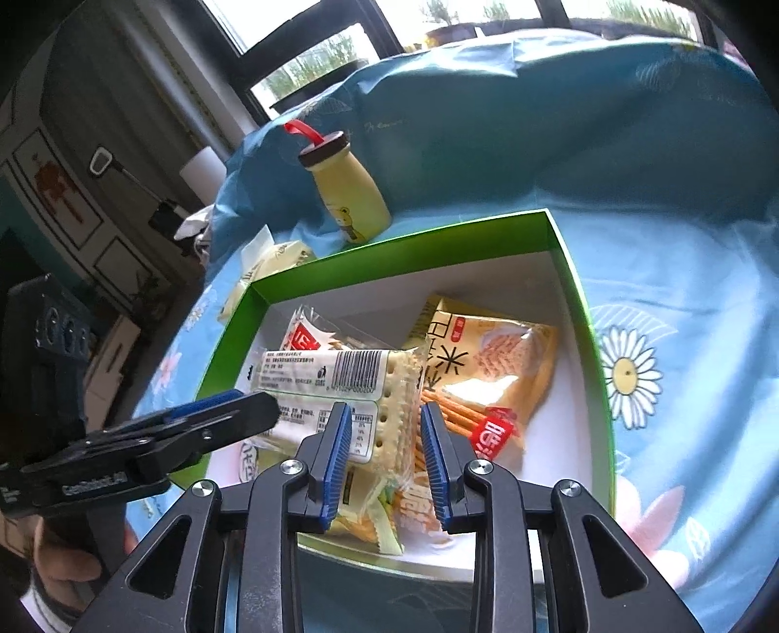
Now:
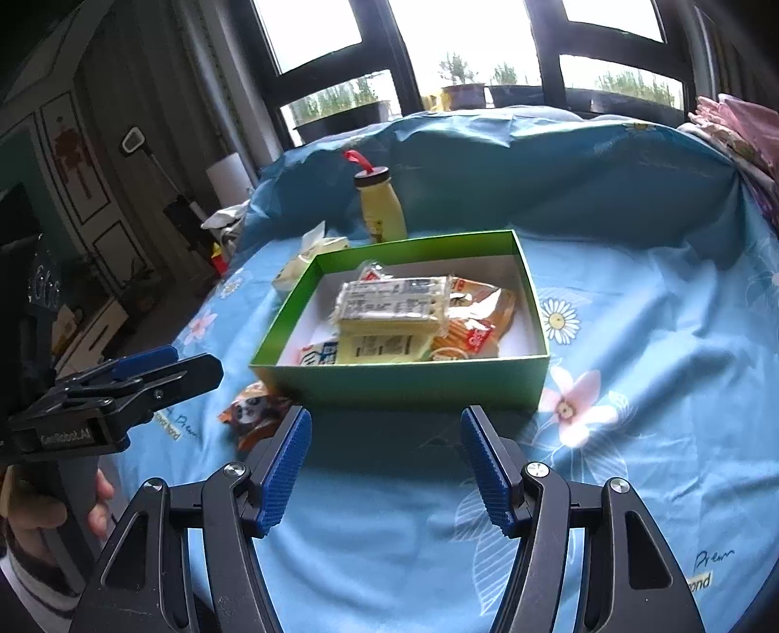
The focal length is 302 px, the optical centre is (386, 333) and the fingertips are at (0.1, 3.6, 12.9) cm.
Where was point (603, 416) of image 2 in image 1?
[669, 574]
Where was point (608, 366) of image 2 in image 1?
[698, 471]
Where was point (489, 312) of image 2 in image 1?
[511, 385]
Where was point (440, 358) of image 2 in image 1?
[418, 495]
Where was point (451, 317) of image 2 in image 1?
[441, 398]
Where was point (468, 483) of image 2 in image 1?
out of view
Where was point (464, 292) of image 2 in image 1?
[464, 343]
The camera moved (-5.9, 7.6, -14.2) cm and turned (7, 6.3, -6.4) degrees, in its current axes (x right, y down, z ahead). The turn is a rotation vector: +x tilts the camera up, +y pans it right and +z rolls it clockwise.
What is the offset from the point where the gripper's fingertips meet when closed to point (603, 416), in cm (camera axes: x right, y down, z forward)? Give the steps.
Same point in image 1: (669, 574)
Lens distortion: too large to triangulate
Depth: about 19.9 cm
Right of the camera: about 18.3 cm
Down from the camera: about 7.0 cm
Offset = (right, down, depth) - fingertips = (18.3, 7.0, 19.9) - (0.1, 3.6, 12.9) = (18.2, 3.4, 7.0) cm
Is that point where the fingertips would close? no
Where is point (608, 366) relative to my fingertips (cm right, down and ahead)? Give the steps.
Same point in image 1: (698, 471)
Lens distortion: too large to triangulate
Depth: about 23.3 cm
Right of the camera: about 21.5 cm
Down from the camera: about 3.3 cm
Offset = (right, down, depth) - fingertips = (21.5, 3.3, 23.3) - (0.1, 3.6, 12.9) = (21.4, -0.3, 10.4) cm
Is that point where the fingertips would close? no
